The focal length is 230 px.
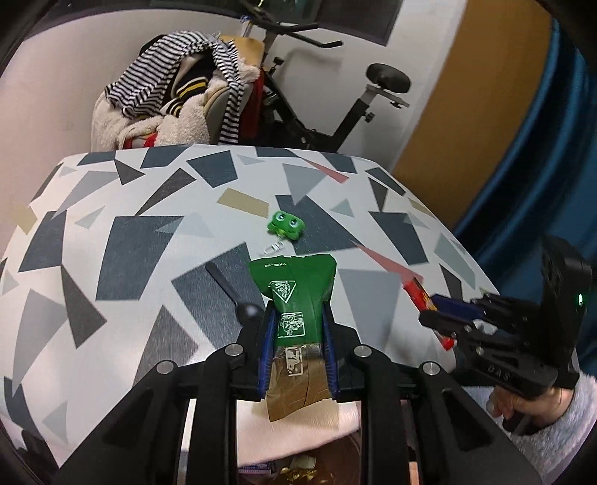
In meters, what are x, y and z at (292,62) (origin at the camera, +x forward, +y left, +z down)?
(1.026, 0.023, -1.091)

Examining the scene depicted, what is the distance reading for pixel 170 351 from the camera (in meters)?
0.183

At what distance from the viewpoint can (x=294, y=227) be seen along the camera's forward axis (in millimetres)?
321

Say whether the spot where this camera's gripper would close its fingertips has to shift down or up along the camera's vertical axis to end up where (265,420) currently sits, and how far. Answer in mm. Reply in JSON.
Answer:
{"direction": "down", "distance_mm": 121}

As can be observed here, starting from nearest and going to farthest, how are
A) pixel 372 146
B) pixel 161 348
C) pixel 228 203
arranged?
pixel 161 348 < pixel 228 203 < pixel 372 146

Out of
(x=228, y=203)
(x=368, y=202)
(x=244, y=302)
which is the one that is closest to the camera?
(x=244, y=302)

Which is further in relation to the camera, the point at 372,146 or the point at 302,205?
the point at 372,146

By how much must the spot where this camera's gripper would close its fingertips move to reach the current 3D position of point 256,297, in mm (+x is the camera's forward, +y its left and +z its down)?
(122, 45, 20)

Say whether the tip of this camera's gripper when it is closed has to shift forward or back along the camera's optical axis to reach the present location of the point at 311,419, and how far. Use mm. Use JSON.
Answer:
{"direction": "forward", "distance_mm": 42}

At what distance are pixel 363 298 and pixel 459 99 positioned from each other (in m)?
0.637

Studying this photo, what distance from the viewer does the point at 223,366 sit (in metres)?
0.066

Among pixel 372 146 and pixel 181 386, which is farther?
pixel 372 146

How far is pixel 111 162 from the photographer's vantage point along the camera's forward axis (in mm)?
359

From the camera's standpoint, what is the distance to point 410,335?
0.260m

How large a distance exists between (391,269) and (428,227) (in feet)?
0.701

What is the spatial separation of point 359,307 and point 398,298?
7.0 centimetres

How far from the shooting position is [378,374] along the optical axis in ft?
0.205

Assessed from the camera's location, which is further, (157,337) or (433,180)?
(433,180)

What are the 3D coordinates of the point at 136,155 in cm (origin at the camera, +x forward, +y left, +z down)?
(39.7, 36.6, -21.2)

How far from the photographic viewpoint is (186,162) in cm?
41.4

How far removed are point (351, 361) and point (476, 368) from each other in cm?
12.1

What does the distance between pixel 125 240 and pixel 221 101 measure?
51.8cm

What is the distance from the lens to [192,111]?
1.687 feet

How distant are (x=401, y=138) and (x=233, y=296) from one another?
1211 mm

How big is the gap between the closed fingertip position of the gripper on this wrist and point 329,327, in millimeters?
40

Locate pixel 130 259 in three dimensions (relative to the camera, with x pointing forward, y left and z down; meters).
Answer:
(0.235, 0.209, 0.014)

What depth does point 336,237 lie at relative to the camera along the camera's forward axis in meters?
0.358
